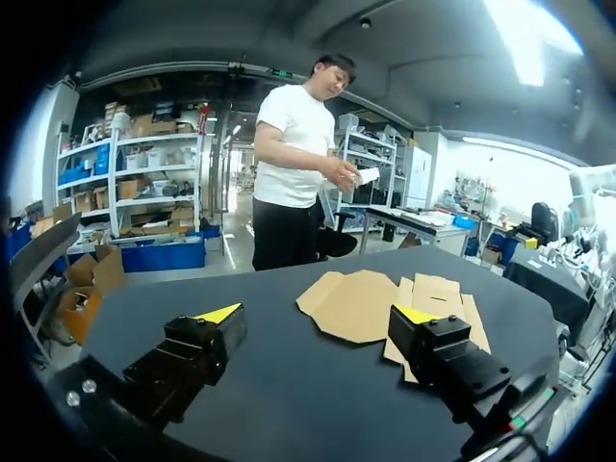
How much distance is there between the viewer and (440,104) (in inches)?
128.11

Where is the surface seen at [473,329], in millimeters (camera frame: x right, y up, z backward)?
(326, -192, -298)

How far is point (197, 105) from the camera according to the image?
7.884ft

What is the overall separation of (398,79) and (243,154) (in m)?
3.851

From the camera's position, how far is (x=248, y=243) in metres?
2.730

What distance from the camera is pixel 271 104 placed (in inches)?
25.00

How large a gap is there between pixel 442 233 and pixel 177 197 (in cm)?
259.4

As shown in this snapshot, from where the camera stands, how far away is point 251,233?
3.115 m

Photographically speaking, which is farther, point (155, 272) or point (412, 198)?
point (412, 198)

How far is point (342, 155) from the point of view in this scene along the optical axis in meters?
2.950

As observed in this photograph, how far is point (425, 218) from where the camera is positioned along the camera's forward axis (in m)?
1.539

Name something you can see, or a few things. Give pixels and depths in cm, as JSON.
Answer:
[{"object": "flat box", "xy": [385, 303], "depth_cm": 40.0}]

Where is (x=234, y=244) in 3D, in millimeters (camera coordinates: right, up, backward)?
(-1117, -93, -2588)

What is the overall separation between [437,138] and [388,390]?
5007mm

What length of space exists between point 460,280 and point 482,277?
142 mm

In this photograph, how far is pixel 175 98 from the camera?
222.1cm

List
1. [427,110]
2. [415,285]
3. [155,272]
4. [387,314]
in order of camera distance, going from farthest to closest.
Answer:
[427,110] → [155,272] → [415,285] → [387,314]

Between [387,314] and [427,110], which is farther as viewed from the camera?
[427,110]
